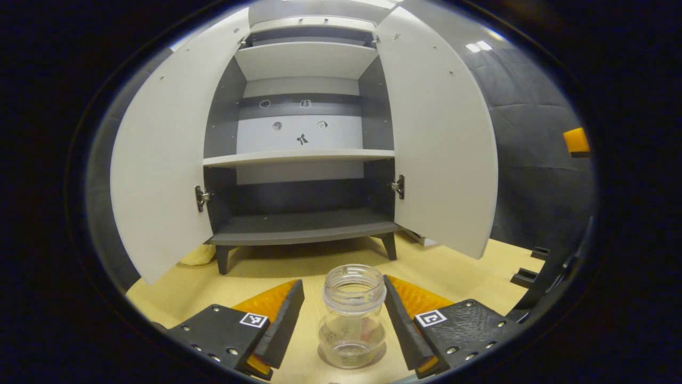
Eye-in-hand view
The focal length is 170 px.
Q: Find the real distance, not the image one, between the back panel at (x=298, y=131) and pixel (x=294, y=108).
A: About 11.9 centimeters.
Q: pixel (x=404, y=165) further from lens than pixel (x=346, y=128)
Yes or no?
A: No.
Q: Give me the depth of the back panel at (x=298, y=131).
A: About 60.8 centimeters.
